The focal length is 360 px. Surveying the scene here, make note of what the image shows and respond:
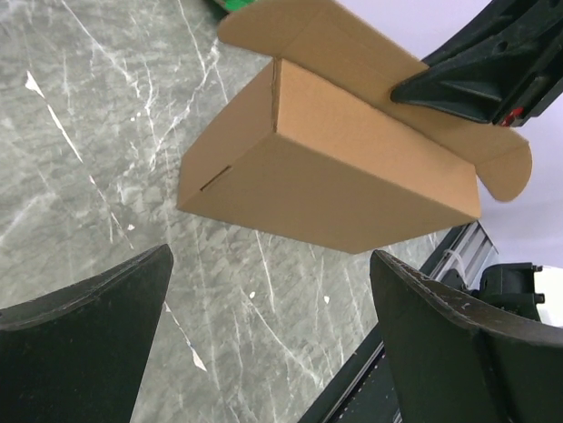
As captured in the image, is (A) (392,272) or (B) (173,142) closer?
(A) (392,272)

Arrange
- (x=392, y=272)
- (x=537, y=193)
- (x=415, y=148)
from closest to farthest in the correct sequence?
(x=392, y=272) < (x=415, y=148) < (x=537, y=193)

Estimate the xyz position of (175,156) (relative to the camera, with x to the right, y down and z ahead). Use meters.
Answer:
(-0.117, -0.060, 0.393)

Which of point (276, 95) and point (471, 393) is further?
point (276, 95)

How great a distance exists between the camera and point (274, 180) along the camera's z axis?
0.293 meters

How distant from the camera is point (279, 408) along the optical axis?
14.05 inches

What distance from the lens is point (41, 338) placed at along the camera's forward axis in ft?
0.233

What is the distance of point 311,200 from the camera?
32.5 centimetres

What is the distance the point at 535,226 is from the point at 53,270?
79.5 cm

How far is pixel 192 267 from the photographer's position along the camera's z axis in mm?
358

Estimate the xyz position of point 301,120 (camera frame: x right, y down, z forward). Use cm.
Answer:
(1.4, -6.2, 24.2)

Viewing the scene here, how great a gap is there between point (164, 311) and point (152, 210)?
100 mm

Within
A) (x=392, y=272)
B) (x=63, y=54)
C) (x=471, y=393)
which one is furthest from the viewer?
(x=63, y=54)

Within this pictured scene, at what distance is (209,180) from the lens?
307 millimetres

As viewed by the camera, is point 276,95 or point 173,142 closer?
point 276,95

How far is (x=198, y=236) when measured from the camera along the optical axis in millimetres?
374

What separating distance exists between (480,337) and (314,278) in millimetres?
384

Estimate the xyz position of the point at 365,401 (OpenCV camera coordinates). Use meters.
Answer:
(0.101, 0.227, 0.421)

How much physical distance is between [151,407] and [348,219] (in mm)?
249

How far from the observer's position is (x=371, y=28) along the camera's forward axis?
0.752ft

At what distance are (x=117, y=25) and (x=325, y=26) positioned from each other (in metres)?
0.304

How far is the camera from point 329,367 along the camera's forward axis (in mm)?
409

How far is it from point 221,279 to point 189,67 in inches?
10.67
